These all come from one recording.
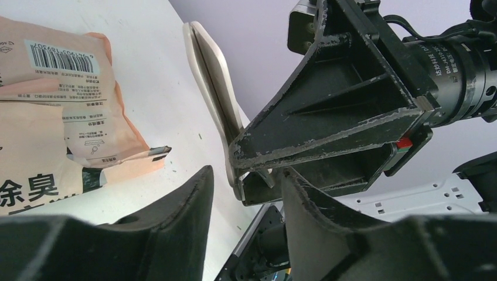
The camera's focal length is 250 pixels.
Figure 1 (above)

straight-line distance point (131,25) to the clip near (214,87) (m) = 0.487
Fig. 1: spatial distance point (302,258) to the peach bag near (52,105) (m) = 0.311
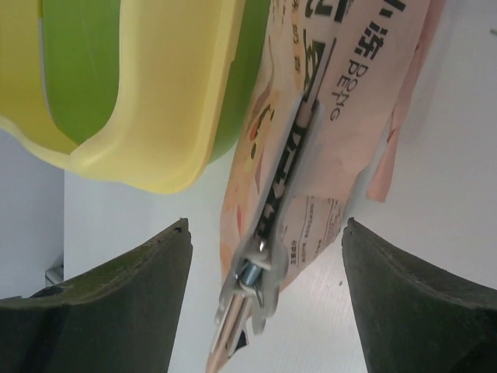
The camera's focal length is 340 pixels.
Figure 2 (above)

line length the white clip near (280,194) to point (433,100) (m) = 0.171
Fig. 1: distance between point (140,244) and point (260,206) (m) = 0.479
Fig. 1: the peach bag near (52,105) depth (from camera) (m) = 0.275
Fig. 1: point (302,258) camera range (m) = 0.090
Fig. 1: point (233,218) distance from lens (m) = 0.439
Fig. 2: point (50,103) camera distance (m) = 0.390
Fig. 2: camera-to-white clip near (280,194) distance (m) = 0.134
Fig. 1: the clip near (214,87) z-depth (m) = 0.098
